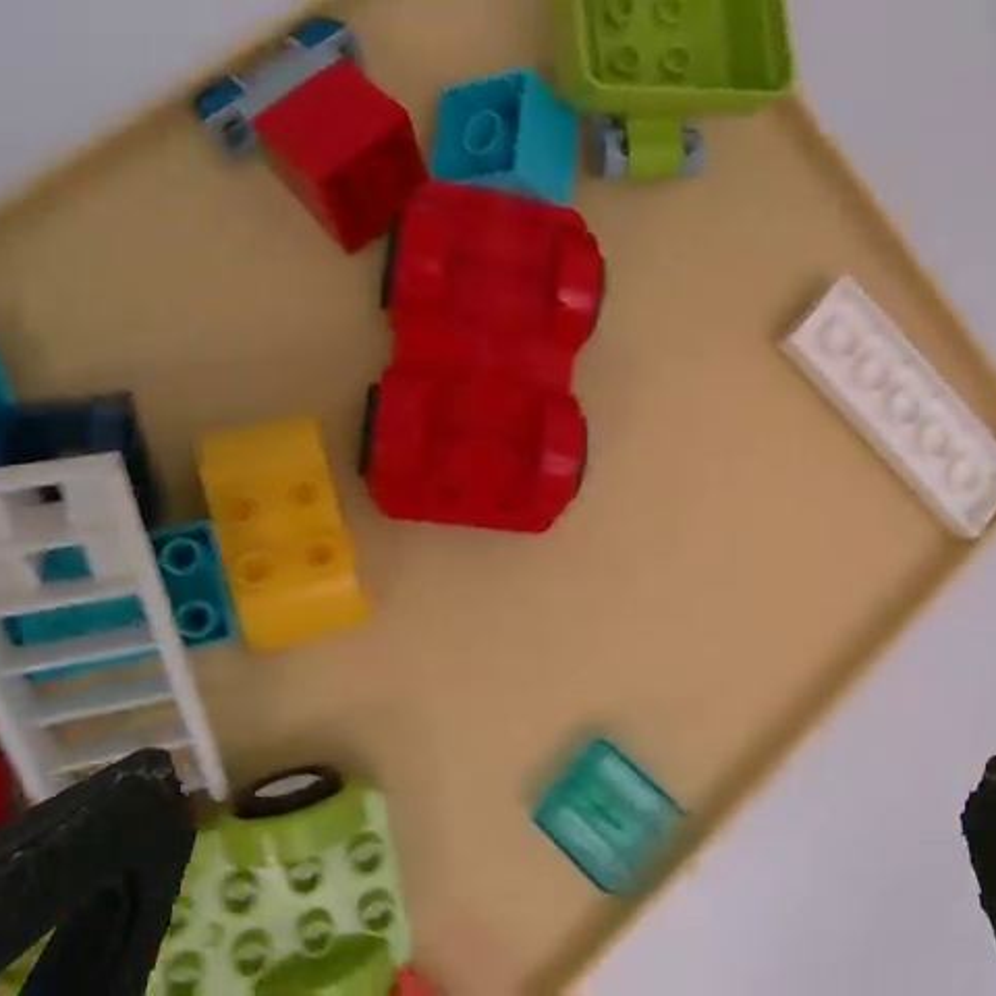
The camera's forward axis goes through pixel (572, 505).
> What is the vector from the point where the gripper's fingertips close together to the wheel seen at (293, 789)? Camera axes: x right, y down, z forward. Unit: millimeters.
(-77, 43, 126)
